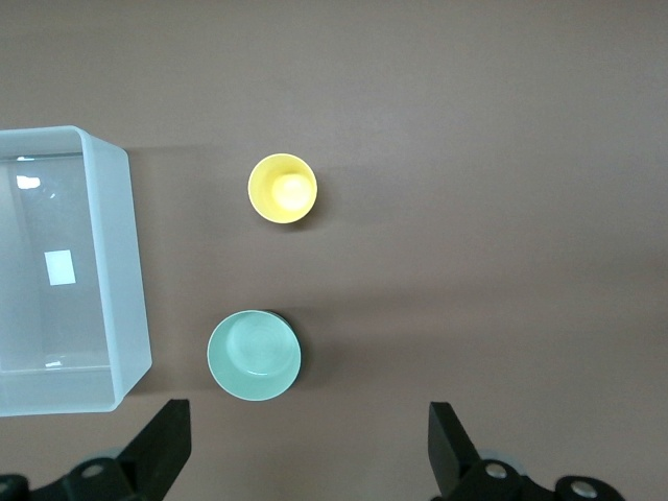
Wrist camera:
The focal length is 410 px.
Q1. From where this photo was taken, how far away is the bowl @ x=254, y=356 in inches? Leave out the unit.
A1. 22.3

Q2. Camera distance of the cup @ x=282, y=190 in inches? Leave out the unit.
A2. 20.8

Q3. What depth would a depth sensor at the camera report for the spot at pixel x=315, y=56 in inches? Leave out the unit.
A3. 20.0

Q4. The spot at pixel x=46, y=353 — depth in inches? Leave out the unit.
A4. 22.5

Q5. ok so the spot at pixel x=162, y=31 and the spot at pixel x=45, y=474, which one is further away from the camera in this shot
A5. spot at pixel x=45, y=474

